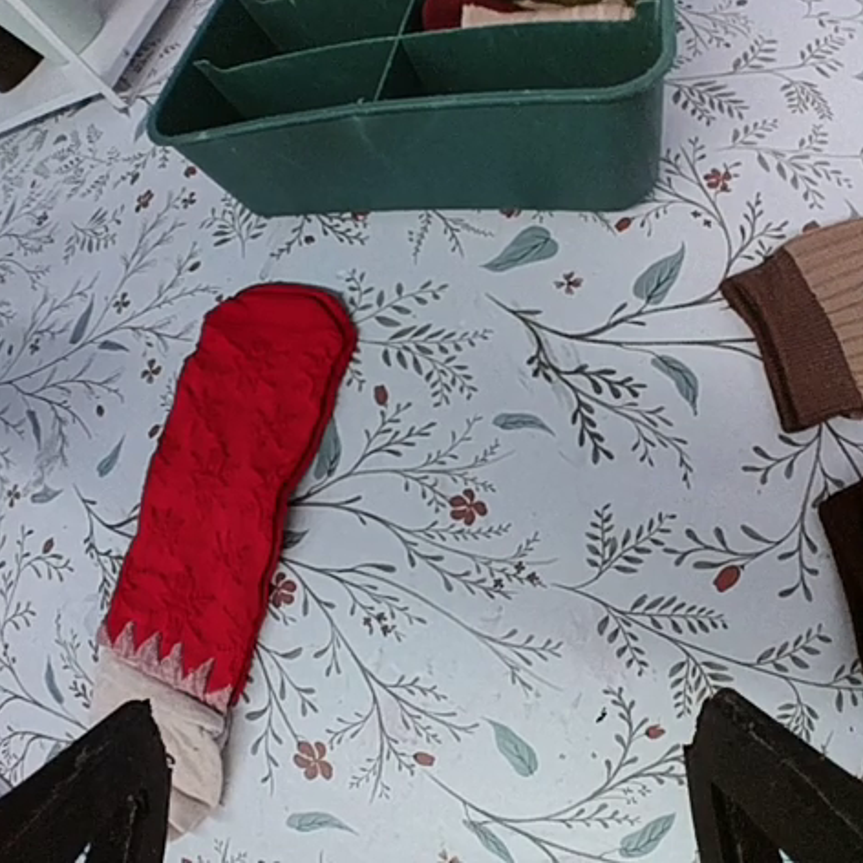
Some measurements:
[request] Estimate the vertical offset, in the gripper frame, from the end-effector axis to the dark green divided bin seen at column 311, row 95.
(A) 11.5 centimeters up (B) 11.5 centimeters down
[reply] (A)
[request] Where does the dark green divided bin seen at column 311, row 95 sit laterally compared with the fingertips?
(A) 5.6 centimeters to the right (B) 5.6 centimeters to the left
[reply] (B)
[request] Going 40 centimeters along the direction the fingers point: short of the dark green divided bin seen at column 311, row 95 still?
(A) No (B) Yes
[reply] (A)
